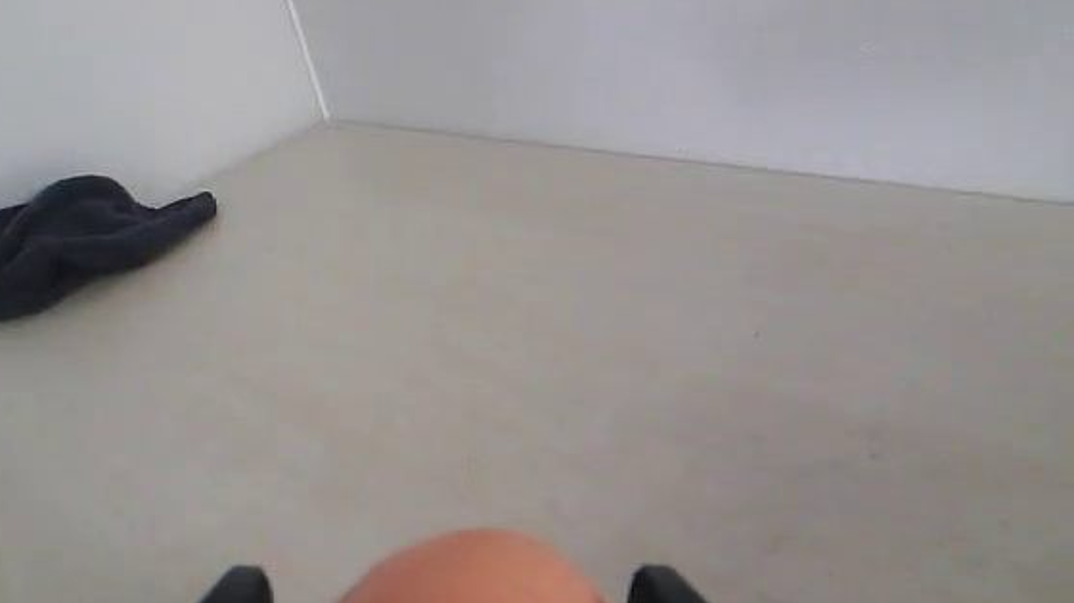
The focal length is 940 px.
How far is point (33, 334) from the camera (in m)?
0.663
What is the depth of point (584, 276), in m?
0.522
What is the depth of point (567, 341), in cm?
46.8
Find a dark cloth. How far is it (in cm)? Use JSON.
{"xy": [62, 242], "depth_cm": 67.4}
